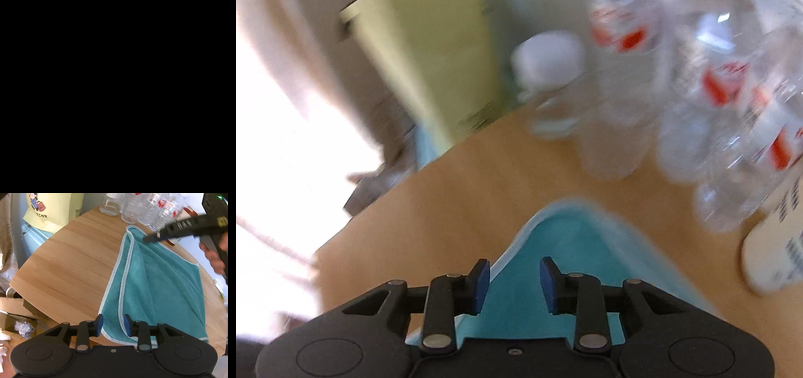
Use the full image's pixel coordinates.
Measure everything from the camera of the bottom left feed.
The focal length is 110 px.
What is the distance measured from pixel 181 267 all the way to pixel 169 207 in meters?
0.20

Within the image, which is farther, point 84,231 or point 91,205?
point 91,205

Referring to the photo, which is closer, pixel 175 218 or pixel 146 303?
pixel 146 303

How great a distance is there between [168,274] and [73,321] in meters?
0.24

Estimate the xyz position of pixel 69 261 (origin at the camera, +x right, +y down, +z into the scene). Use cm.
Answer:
(-8.2, -5.3, 17.9)

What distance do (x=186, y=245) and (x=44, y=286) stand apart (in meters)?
0.53

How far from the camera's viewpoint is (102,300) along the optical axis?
171mm

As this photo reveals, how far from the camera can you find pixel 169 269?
0.25 metres

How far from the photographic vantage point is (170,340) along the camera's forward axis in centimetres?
6.0

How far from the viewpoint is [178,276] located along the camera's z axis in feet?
0.81

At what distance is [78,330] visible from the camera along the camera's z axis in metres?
0.08

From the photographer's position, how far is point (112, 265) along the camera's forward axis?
0.670 feet

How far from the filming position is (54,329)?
7.6 centimetres

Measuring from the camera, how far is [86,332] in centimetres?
7.6

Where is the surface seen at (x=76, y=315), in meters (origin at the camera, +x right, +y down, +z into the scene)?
(-0.056, 0.038, 0.150)

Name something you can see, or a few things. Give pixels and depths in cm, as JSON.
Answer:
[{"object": "table", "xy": [71, 261], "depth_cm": 18.1}, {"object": "teal towel", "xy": [157, 284], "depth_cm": 22.0}]

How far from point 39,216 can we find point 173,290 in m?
0.47

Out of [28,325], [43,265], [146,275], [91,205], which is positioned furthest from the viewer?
[28,325]
